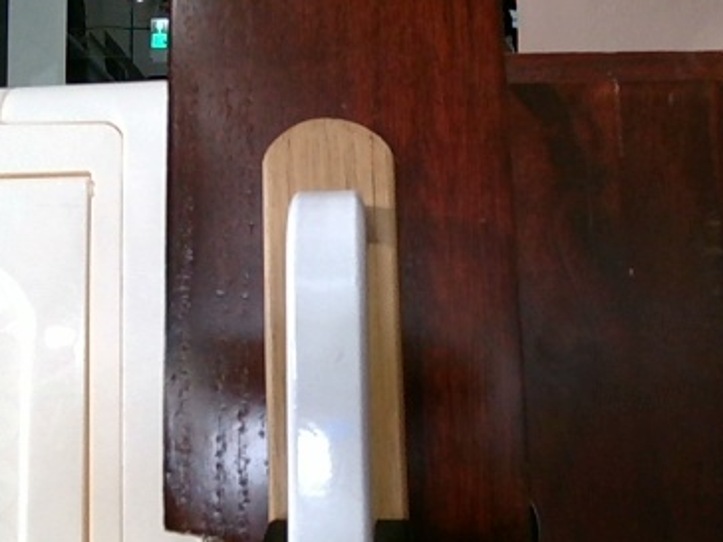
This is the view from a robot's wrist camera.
estimated depth of the spot at pixel [402, 415]: 156 millimeters
the white loop handle at [330, 386] depth: 135 millimeters
sensor-to-spot at pixel [441, 529] distance: 165 millimeters
sensor-to-spot at pixel [294, 94] distance: 175 millimeters
the spot at pixel [203, 245] range from camera: 173 millimeters
3D distance between the white loop handle at [330, 386] and the spot at pixel [441, 529]: 52 millimeters
